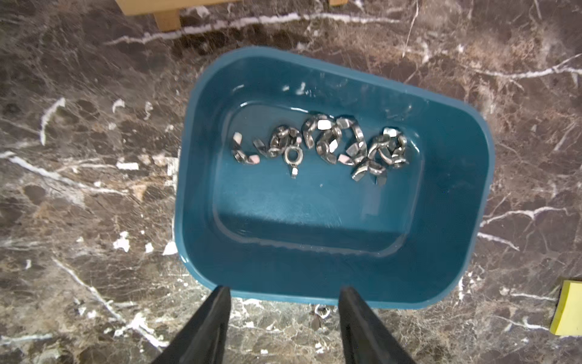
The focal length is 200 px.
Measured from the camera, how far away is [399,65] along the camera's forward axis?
213 millimetres

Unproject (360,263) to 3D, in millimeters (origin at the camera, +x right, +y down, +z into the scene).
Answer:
(82, 82, 217)

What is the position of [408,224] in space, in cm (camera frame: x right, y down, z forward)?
(14.2, 4.5, 23.2)

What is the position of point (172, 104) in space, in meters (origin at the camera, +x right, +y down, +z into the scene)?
(-0.103, -0.066, 0.187)

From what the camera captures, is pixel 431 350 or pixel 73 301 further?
pixel 431 350

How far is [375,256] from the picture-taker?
0.750 ft

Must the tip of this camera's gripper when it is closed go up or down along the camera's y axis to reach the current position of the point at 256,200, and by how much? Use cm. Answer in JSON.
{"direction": "up", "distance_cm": 3.3}

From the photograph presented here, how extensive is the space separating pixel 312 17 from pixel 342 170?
0.14 metres

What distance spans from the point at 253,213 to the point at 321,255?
0.09 m

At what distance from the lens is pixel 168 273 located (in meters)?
0.20

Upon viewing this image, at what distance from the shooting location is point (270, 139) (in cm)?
20.0

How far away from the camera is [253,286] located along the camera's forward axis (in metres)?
0.15

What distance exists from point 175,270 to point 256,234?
88 millimetres

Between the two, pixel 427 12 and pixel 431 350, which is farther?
pixel 431 350

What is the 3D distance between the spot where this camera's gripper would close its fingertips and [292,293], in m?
0.07

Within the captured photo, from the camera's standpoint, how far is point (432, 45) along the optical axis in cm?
21.6

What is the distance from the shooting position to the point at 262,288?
0.507 ft

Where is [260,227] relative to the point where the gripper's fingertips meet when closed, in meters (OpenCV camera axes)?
(-0.024, -0.007, 0.113)

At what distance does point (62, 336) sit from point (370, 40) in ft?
1.34

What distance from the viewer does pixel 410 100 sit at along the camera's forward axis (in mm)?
161

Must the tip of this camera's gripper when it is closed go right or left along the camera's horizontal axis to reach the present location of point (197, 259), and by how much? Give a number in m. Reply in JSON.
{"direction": "left", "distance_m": 0.064}

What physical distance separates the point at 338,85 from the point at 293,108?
55 millimetres

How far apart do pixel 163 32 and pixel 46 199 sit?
17.4cm

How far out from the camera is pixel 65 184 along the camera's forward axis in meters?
0.18

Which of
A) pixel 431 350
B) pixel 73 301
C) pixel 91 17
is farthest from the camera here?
pixel 431 350

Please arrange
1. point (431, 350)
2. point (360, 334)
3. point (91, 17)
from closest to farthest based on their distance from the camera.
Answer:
point (360, 334)
point (91, 17)
point (431, 350)

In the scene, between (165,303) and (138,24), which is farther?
(165,303)
